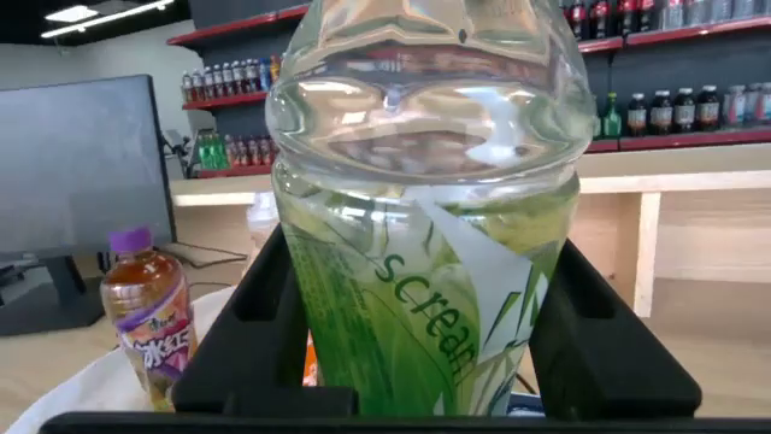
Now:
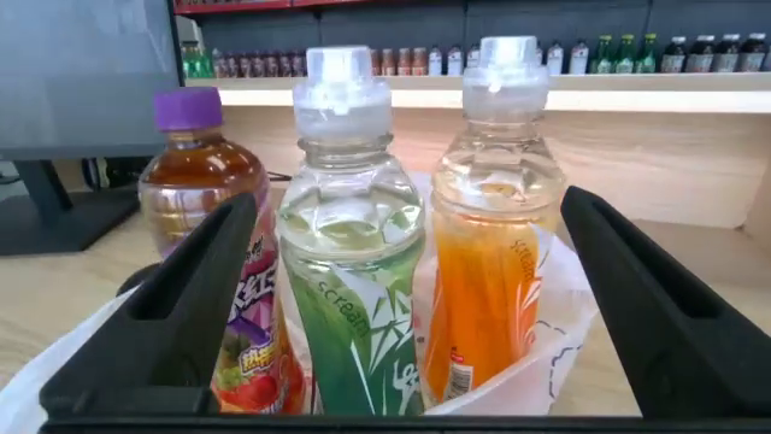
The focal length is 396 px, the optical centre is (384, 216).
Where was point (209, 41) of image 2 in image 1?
[221, 129]
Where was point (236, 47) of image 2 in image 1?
[245, 132]
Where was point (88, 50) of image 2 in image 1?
[99, 172]
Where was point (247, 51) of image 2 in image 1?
[254, 134]
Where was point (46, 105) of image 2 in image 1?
[68, 214]
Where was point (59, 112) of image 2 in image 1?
[77, 219]
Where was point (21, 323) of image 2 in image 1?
[37, 386]
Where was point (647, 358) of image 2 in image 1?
on the gripper
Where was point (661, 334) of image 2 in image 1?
on the gripper
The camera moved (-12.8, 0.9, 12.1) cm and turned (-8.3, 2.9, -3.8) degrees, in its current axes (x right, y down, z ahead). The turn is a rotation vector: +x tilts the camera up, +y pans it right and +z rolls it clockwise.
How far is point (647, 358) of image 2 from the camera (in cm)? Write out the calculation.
In image 1: it moves with the camera, so can't triangulate
Estimated depth ≈ 8.2 cm
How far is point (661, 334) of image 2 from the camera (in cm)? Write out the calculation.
In image 1: it moves with the camera, so can't triangulate
Estimated depth ≈ 7.7 cm
